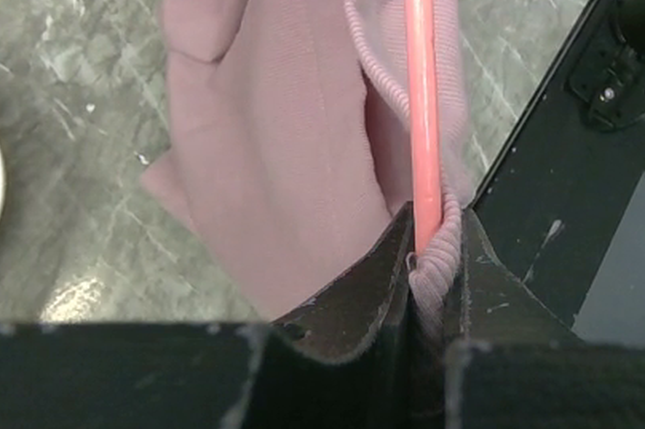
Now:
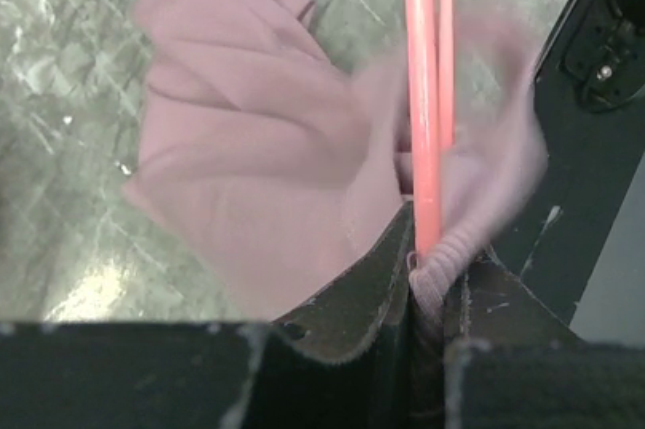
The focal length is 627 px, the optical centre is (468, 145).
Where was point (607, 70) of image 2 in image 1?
[610, 93]
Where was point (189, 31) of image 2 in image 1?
[217, 27]
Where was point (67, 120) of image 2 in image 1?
[90, 108]
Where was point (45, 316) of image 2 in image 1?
[51, 305]
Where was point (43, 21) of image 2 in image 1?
[74, 12]
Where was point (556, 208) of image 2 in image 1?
[557, 222]
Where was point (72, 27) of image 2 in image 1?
[101, 20]
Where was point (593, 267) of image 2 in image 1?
[591, 281]
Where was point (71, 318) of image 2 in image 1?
[79, 303]
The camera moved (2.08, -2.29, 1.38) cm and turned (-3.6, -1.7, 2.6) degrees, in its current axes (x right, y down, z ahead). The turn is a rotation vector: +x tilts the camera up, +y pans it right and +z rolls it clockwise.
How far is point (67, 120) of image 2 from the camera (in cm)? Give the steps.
In image 1: (90, 108)
Lens distortion: small
Corrected for the turn = (90, 108) rotated by (3.6, 1.7, -2.6) degrees = (111, 86)
Parallax in x = 111 − 67 = 44 px
Pixels from centre = 111 − 468 = -357 px
Depth = (focal length × move right − pixels from centre × move ahead) ÷ parallax = (627 × 2.08 − (-357) × 1.38) ÷ 44 = (1304.16 − (-492.66)) ÷ 44 = 1796.82 ÷ 44 = 40.8 cm
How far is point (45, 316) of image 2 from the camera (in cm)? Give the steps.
In image 1: (51, 305)
Lens distortion: too large to triangulate
Depth ≈ 37.7 cm
